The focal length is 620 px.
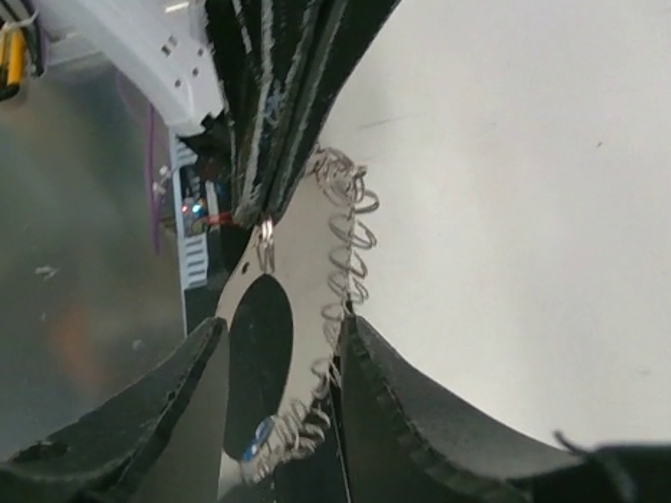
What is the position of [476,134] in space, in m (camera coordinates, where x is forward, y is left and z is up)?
(0.652, -0.144, 0.121)

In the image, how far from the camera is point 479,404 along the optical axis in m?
0.542

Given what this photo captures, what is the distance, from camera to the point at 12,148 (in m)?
0.721

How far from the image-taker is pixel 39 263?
0.649 meters

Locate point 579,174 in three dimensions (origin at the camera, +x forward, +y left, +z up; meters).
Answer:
(0.619, -0.235, 0.075)

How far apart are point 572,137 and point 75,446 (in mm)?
640

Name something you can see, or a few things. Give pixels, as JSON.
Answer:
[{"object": "keyring", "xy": [342, 236]}]

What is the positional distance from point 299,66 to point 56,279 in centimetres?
56.2

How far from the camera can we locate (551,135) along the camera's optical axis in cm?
64.1

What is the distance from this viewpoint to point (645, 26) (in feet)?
2.236

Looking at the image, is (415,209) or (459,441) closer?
(459,441)

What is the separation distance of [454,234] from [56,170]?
455 mm

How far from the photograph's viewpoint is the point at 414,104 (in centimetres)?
67.7

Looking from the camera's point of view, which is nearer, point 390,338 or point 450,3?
point 390,338

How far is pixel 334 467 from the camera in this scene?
0.530 meters

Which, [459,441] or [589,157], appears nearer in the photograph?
[459,441]

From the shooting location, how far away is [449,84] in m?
0.682

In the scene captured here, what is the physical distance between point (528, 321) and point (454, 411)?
1.638ft
